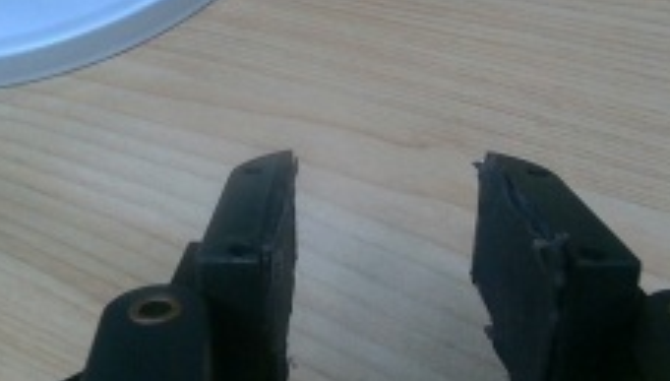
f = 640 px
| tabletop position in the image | (615,4) |
